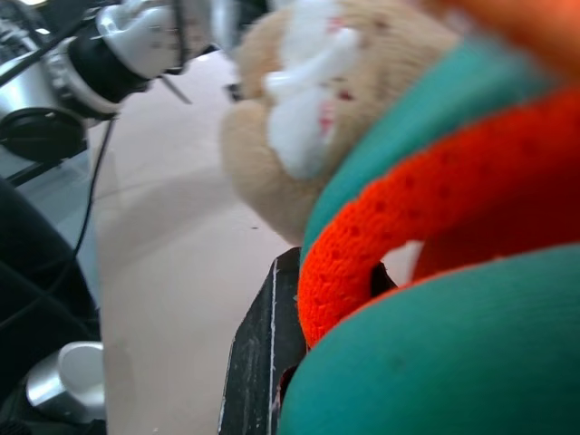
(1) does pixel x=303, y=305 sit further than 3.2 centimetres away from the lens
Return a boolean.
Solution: True
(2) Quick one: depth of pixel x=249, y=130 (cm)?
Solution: It's 8.7 centimetres away.
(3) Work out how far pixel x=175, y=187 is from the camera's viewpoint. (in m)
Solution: Roughly 0.393 metres from the viewpoint.
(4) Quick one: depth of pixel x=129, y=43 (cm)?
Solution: Its depth is about 25.5 centimetres.
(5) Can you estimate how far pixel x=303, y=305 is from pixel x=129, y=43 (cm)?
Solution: Estimated: 26.5 centimetres.
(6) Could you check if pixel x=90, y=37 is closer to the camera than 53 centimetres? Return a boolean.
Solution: True
